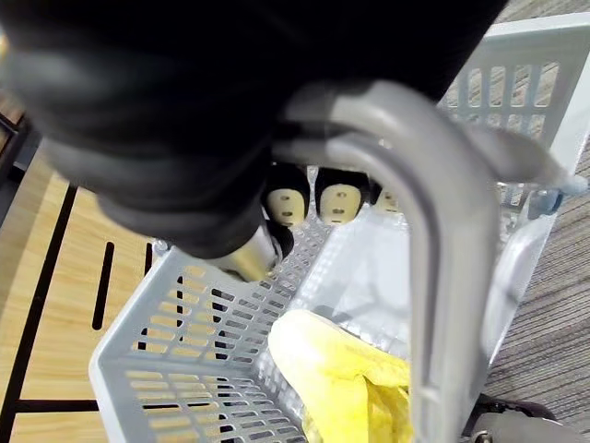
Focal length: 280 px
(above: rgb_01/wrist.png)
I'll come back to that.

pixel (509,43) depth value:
19.6 cm.
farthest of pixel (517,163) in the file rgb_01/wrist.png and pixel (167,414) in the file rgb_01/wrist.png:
Pixel (167,414) in the file rgb_01/wrist.png.
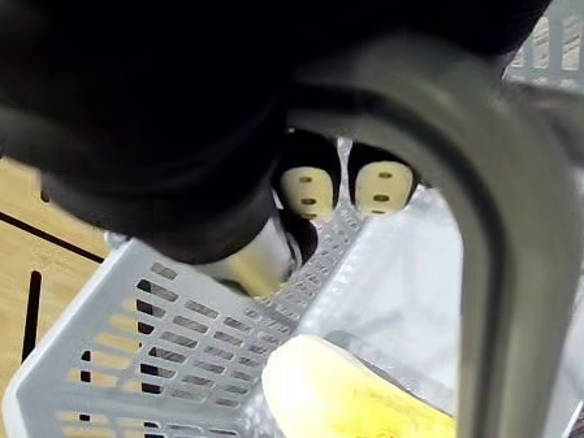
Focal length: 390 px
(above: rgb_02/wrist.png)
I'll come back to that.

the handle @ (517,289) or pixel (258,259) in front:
The handle @ (517,289).
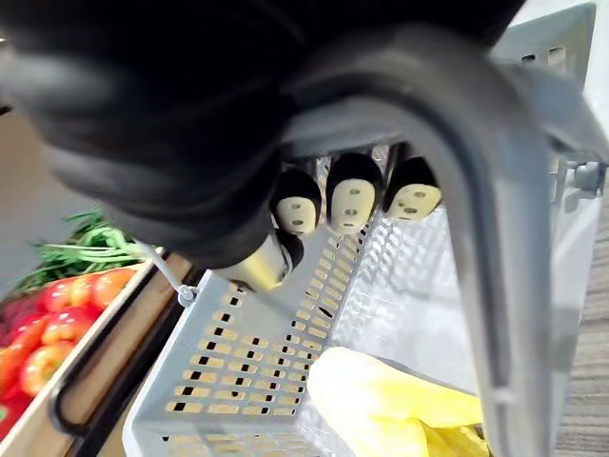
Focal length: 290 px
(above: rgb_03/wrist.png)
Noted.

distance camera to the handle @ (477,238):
5.5 cm.
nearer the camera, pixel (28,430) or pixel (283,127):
Pixel (283,127).
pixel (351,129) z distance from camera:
6.2 cm.
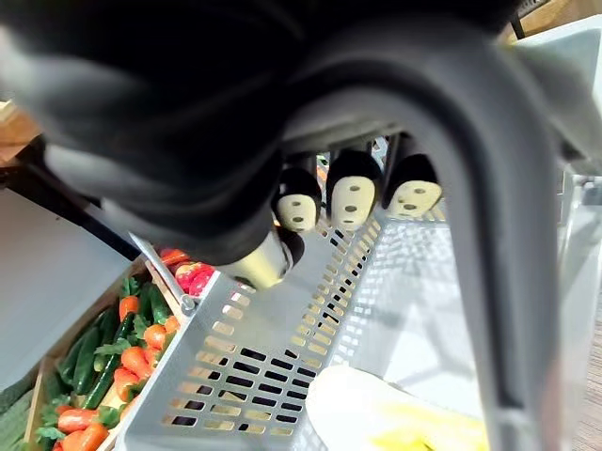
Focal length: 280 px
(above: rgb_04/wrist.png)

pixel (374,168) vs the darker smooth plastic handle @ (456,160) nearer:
The darker smooth plastic handle @ (456,160).
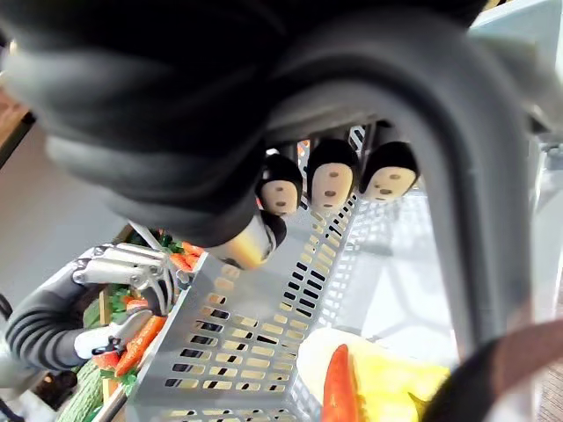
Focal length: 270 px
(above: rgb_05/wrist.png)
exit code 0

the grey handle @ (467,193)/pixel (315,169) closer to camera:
The grey handle @ (467,193).
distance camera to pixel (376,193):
10.6 cm.
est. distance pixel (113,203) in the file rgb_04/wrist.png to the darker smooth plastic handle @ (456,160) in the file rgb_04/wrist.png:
7.1 cm.
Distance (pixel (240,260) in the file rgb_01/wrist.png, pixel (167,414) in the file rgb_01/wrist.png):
24.7 cm.
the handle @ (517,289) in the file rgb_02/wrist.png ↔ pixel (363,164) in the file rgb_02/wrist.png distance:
4.2 cm.
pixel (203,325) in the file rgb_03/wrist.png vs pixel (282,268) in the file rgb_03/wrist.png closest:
Pixel (282,268) in the file rgb_03/wrist.png.
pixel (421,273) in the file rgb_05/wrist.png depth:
28.9 cm.
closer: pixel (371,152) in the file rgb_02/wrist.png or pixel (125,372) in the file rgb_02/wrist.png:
Pixel (371,152) in the file rgb_02/wrist.png.
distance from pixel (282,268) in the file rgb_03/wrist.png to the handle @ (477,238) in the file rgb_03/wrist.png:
6.7 cm.
